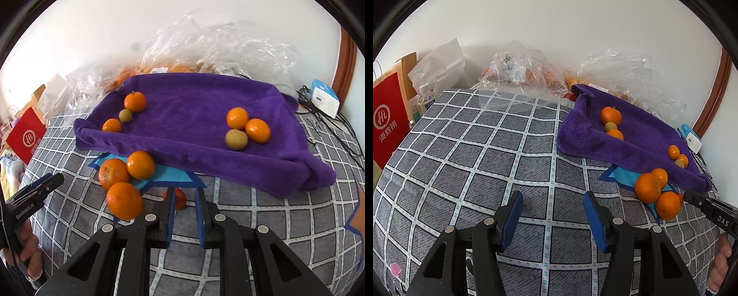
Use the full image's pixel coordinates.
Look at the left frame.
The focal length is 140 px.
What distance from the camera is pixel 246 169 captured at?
5.17 inches

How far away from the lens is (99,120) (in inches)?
8.49

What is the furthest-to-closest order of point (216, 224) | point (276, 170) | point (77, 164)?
1. point (77, 164)
2. point (276, 170)
3. point (216, 224)

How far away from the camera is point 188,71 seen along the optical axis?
30.9 cm

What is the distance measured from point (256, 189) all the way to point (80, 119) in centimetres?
28.6

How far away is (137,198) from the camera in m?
0.132

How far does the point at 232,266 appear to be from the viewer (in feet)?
0.134

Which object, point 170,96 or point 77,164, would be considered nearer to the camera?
point 77,164

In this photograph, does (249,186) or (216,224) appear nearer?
(216,224)

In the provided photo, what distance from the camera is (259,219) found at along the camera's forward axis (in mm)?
119

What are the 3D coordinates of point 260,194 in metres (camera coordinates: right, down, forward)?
(0.084, 0.043, 0.135)

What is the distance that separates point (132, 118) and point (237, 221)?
222mm

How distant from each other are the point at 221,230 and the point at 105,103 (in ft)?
0.917

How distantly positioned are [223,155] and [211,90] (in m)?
0.190

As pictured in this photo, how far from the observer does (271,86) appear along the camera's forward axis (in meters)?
0.220

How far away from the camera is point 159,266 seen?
10.0cm

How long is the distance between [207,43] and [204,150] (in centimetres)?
33.4

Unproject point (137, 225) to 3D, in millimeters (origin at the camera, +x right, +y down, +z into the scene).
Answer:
(-26, 39, 68)

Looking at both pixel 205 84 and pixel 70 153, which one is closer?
pixel 70 153

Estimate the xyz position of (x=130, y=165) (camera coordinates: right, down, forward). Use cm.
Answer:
(-6.1, 1.2, 14.8)

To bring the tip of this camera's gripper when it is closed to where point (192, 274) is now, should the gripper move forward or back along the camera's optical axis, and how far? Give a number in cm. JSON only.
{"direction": "back", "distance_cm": 3.7}

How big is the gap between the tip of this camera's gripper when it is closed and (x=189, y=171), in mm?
39

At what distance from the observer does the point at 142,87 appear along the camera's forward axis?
29.4 centimetres

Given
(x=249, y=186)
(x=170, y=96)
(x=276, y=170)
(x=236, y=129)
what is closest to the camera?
(x=276, y=170)

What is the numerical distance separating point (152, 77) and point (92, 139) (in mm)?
198

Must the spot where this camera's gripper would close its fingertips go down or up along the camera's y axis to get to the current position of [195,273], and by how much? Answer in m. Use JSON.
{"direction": "down", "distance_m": 0.071}

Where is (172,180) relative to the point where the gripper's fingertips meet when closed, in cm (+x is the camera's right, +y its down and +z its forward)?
(-1.6, -0.7, 3.0)
